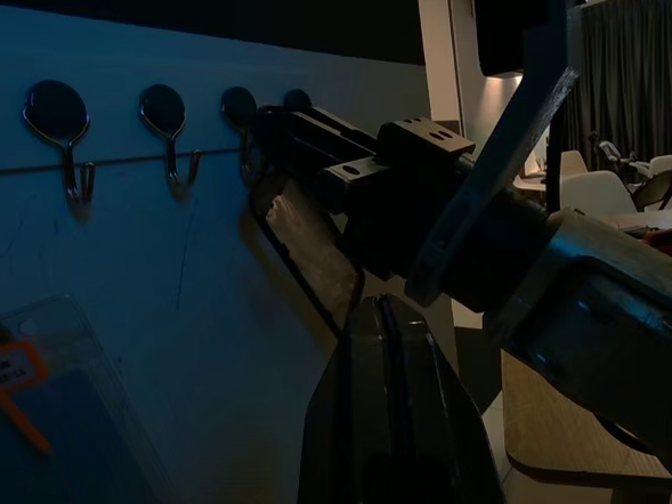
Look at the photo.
(1) How much distance lies between the spot at (225,135) and the spot at (407,372), point to point?
A. 0.185 m
B. 0.106 m
Solution: A
(2) Tell me if the spot at (312,454) is farther away than the spot at (477,211).
A. No
B. Yes
Solution: A
(3) Could you estimate how far the spot at (445,399) is from the camera?
A. 0.106 m
B. 0.074 m
C. 0.150 m
D. 0.053 m
Solution: B
